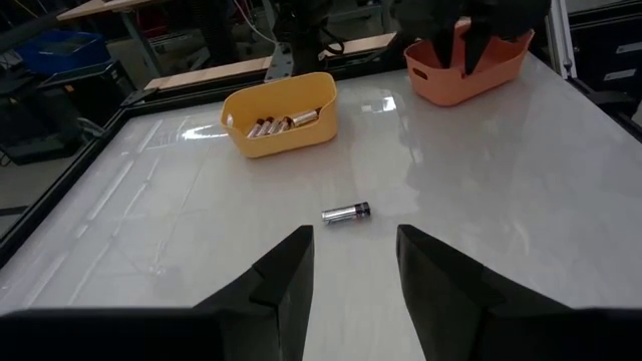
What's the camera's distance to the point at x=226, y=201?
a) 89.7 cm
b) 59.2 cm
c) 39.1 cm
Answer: c)
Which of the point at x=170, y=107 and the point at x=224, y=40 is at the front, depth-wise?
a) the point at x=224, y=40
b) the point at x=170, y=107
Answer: b)
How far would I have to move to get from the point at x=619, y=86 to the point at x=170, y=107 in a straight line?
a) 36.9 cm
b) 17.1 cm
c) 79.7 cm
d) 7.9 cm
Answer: c)
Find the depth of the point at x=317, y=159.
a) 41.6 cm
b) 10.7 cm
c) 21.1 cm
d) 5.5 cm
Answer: a)
